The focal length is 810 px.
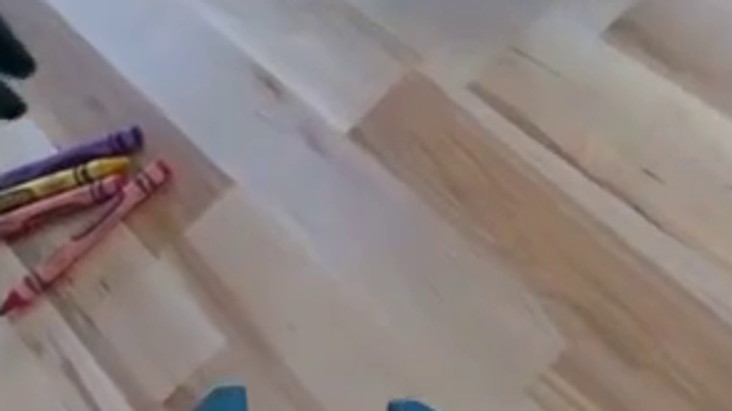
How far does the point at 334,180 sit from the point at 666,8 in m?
0.137

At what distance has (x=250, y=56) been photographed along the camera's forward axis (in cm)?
35.3

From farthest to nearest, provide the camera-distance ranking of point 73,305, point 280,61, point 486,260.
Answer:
point 280,61 → point 73,305 → point 486,260

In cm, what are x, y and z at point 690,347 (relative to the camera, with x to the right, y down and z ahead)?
(10.1, 4.5, 26.6)

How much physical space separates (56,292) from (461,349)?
0.165m

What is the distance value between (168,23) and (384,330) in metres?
0.181

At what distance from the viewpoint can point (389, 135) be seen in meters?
0.322

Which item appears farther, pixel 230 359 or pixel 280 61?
pixel 280 61

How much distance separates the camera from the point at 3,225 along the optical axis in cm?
33.4

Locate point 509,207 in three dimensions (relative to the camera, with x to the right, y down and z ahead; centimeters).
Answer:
(5.0, 0.2, 29.9)

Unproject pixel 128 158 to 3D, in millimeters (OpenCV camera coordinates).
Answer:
(-102, -20, 340)

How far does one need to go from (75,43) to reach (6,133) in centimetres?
5.4

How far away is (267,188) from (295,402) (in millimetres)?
88

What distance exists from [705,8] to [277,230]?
0.578ft

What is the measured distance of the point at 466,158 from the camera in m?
0.311

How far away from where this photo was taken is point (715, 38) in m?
0.314

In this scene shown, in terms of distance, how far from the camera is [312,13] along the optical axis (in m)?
0.357

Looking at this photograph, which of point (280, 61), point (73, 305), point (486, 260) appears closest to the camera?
point (486, 260)

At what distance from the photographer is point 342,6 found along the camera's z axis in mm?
355

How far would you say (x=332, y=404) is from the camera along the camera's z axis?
27.8 centimetres

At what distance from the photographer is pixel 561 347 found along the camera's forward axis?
0.273 metres

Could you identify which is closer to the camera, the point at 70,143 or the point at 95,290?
the point at 95,290
